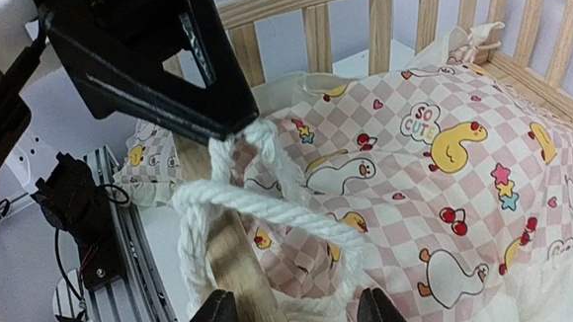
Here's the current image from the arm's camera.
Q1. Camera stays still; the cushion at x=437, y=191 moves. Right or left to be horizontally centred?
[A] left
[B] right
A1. [A]

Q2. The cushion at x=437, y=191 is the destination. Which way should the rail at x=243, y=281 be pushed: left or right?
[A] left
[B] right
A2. [B]

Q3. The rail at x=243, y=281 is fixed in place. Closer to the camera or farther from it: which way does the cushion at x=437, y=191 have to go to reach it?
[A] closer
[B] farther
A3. [A]

